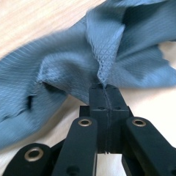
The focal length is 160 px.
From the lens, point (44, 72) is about 3.8 inches away.
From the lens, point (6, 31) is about 6.7 inches away.
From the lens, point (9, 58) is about 3.9 inches away.
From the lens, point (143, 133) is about 2.6 inches away.
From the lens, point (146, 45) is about 5.4 inches away.
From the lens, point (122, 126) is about 3.0 inches away.
